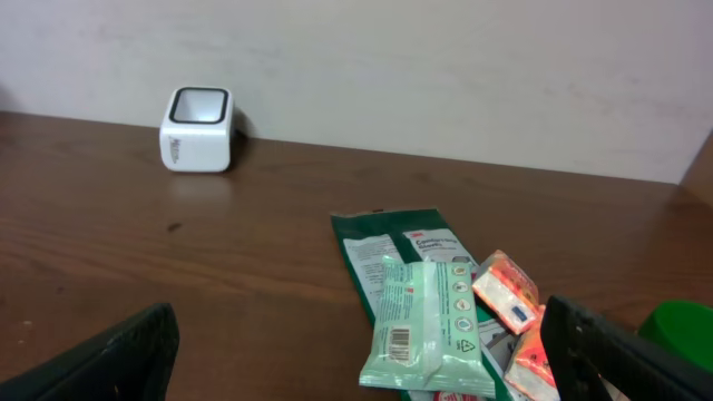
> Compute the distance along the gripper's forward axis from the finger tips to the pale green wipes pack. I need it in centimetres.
12 centimetres
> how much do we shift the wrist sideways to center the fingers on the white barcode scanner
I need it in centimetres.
21 centimetres to the left
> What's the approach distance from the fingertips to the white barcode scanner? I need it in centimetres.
39 centimetres
